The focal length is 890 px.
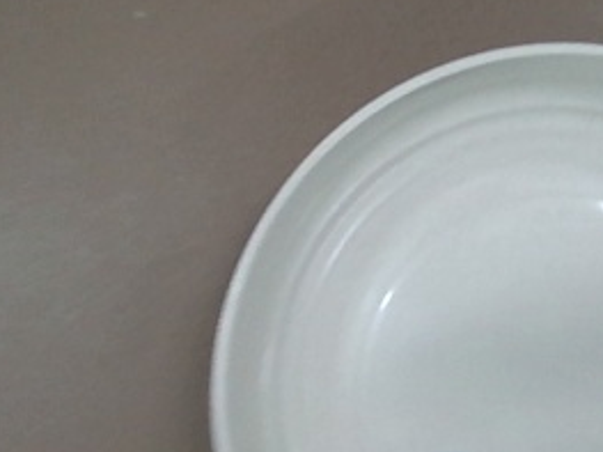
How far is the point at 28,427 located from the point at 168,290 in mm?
60

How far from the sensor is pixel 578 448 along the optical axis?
257mm

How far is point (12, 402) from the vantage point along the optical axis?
0.920 ft

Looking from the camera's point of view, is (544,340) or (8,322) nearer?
(544,340)

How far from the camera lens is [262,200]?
276 millimetres

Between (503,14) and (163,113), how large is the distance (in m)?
0.106

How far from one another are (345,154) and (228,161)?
0.043m

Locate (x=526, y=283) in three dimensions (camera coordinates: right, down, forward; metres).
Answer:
(0.067, 0.017, 0.261)

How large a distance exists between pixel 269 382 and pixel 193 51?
101 mm

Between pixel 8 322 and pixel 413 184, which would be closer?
pixel 413 184

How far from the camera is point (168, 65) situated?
0.282 m

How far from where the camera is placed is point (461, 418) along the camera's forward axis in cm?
26.1

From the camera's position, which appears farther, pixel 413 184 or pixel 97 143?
pixel 97 143

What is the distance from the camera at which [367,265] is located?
0.264 m

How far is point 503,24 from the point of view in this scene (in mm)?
272

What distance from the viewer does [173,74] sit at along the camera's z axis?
281mm

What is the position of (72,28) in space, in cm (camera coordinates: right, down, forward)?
(-6.6, -5.7, 28.5)

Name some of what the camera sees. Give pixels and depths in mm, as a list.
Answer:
- beige plate [567, 226]: 261 mm
